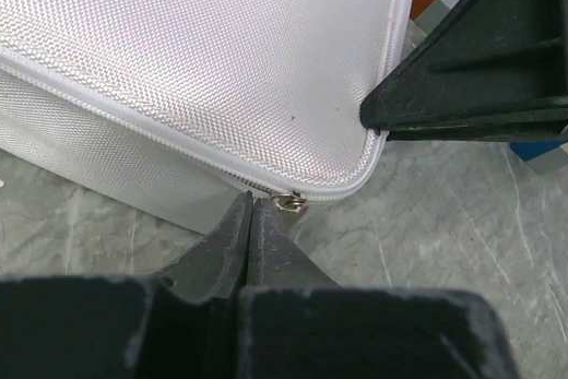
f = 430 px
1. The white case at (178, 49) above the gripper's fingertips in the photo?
yes
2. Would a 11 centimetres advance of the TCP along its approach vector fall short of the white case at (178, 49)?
no
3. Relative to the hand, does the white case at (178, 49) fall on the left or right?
left
